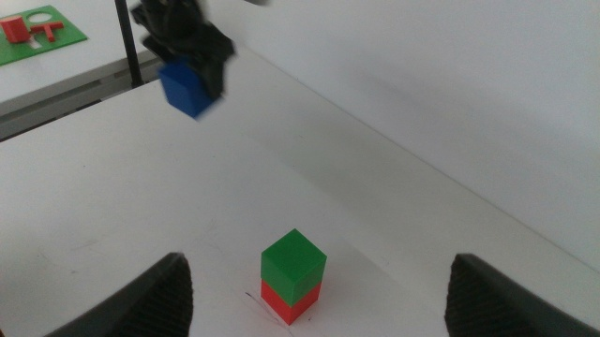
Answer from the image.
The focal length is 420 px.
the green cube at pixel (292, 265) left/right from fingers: 0.5 inches to the left
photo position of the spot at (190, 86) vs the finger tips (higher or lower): higher
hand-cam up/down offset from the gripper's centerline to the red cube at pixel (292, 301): 8.2 inches down
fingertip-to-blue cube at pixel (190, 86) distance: 14.0 inches
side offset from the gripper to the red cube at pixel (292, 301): 0.5 inches to the left
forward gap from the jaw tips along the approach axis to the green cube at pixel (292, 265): 10.3 inches
